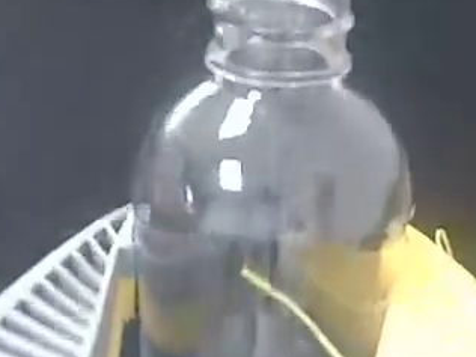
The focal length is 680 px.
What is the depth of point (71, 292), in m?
0.106
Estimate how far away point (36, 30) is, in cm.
45.7
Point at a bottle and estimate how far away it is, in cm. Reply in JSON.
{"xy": [271, 180], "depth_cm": 10.0}
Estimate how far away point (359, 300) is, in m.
0.103
